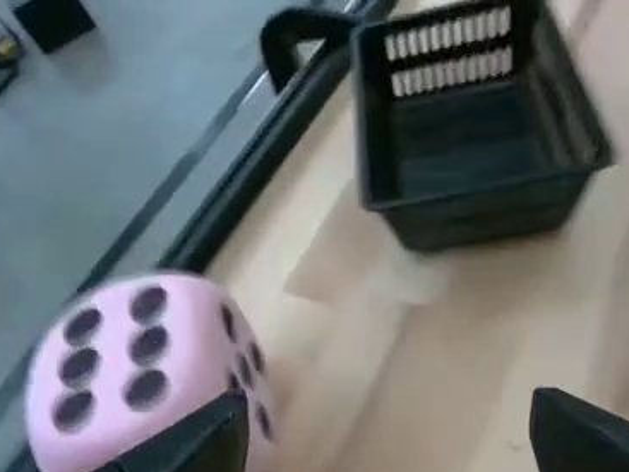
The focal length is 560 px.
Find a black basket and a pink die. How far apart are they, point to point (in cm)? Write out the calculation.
Black basket: at (477, 119), depth ≈ 33.7 cm
Pink die: at (141, 387), depth ≈ 19.9 cm
Offset across the image ≈ 21.1 cm
Depth offset = 33.7 - 19.9 = 13.8 cm
Distance = sqrt(offset across the image^2 + depth offset^2) = sqrt(21.1^2 + 13.8^2) = 25.2 cm
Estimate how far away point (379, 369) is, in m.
0.27
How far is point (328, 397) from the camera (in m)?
0.27
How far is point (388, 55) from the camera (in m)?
0.34
